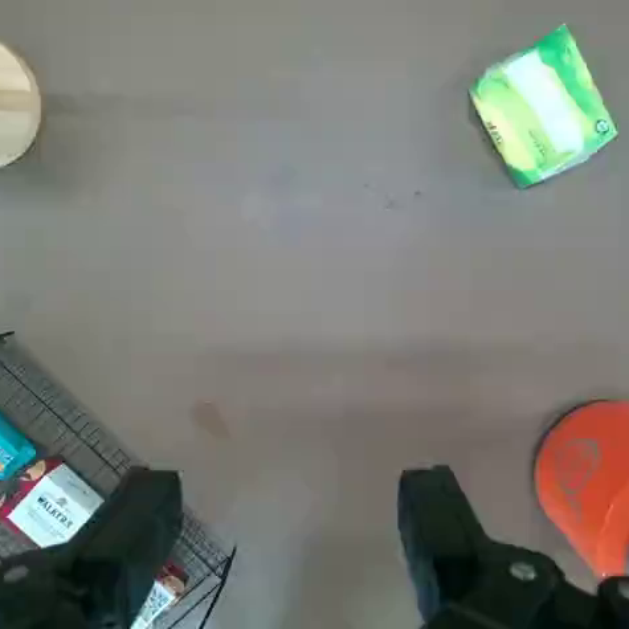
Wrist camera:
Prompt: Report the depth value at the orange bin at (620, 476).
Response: about 19.0 in

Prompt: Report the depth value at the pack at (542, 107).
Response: about 20.6 in

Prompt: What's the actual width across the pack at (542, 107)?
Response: about 4.6 in

